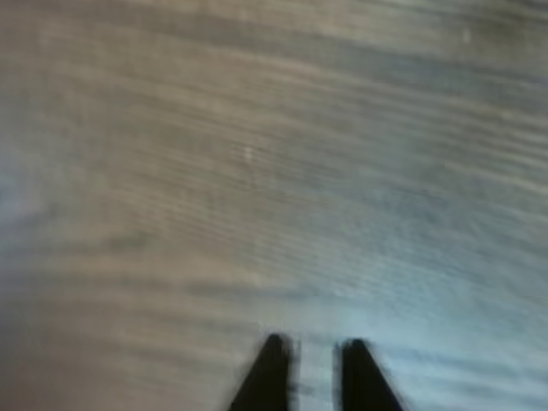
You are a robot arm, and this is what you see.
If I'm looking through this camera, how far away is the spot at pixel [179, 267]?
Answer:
9.0 inches.
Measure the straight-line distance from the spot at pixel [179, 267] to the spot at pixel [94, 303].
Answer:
2.1 inches.
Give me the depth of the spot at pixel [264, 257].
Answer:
8.3 inches.
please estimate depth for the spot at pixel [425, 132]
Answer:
6.7 inches.
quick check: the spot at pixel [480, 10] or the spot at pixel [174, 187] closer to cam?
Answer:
The spot at pixel [480, 10].
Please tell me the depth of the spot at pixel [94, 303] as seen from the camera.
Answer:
10.1 inches.
